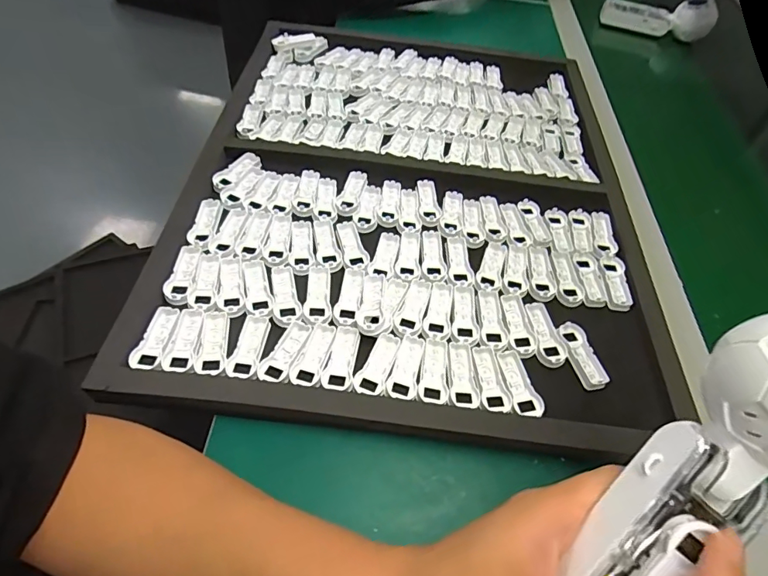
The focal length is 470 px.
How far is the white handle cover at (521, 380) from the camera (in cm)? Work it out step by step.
Opposite edges: (499, 351), (535, 417)
Physical span ≈ 5.6 cm
Span in the image = √((535 − 499)² + (417 − 351)²) = 75 px
Distance = focal length × physical span ÷ span in the image = 470 × 5.6 ÷ 75 = 35.1 cm
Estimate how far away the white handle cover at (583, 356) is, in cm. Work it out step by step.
Opposite edges: (565, 323), (600, 389)
Physical span ≈ 6.0 cm
Span in the image = √((600 − 565)² + (389 − 323)²) = 75 px
Distance = focal length × physical span ÷ span in the image = 470 × 6.0 ÷ 75 = 37.6 cm
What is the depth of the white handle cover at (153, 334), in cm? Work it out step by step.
Opposite edges: (170, 306), (139, 369)
Physical span ≈ 5.2 cm
Span in the image = √((170 − 139)² + (369 − 306)²) = 70 px
Distance = focal length × physical span ÷ span in the image = 470 × 5.2 ÷ 70 = 34.9 cm
